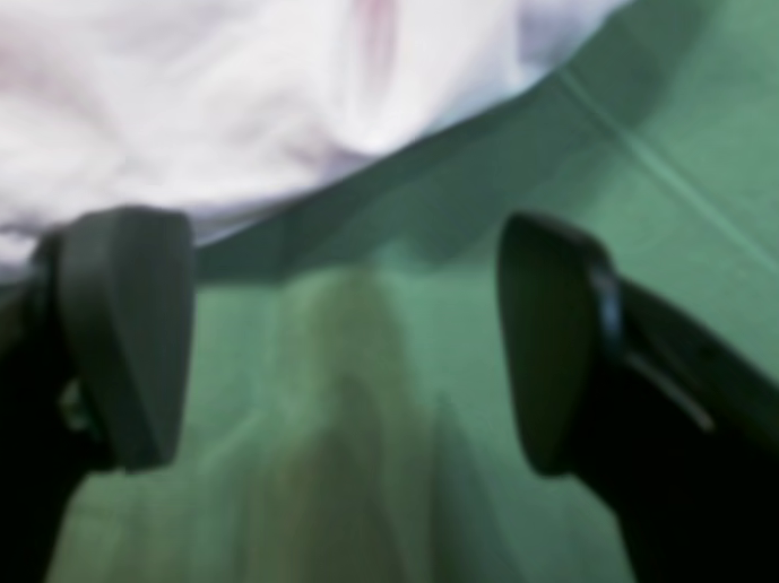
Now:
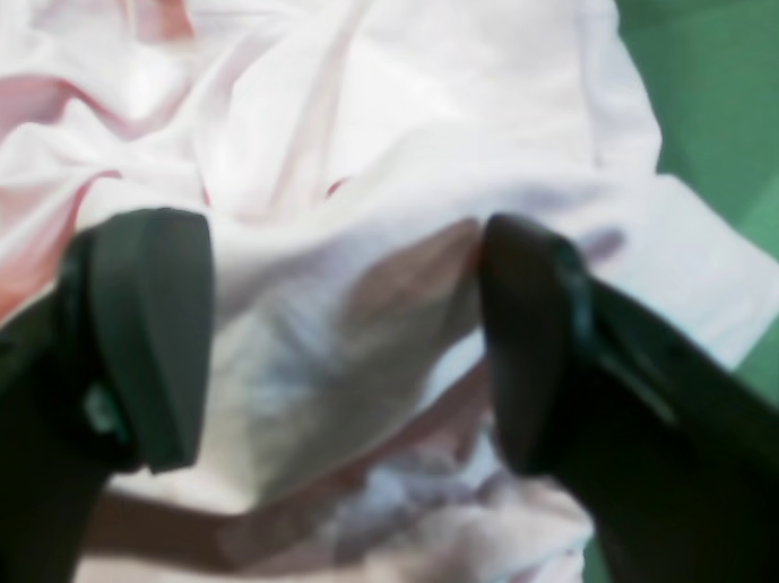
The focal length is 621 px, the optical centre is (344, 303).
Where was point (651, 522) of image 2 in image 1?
on the gripper
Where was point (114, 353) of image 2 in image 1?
on the gripper
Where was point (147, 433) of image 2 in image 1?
on the gripper
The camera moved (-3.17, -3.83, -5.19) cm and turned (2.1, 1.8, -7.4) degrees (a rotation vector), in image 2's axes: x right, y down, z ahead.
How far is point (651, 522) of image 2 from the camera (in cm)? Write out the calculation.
Same point in image 1: it moves with the camera, so can't triangulate
Depth ≈ 7.2 cm
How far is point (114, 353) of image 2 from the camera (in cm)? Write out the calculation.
Same point in image 1: it moves with the camera, so can't triangulate
Depth ≈ 8.1 cm
